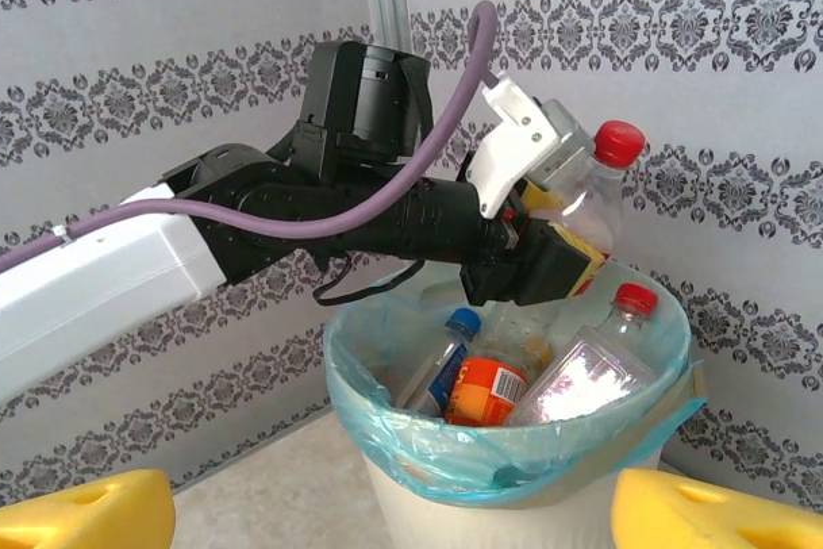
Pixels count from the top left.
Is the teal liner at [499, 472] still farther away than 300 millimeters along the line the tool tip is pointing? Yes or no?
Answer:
No
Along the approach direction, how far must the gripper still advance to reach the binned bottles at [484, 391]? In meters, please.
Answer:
About 0.285 meters
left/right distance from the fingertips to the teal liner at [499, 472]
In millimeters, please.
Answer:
Right 66 millimeters
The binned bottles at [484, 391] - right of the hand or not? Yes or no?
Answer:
Yes
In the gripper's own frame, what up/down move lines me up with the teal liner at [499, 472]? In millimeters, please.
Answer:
Down 166 millimeters
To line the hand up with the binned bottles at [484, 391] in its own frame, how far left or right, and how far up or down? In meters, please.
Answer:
Right 0.076 meters, down 0.185 meters
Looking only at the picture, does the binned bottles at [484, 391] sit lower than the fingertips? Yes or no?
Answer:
No
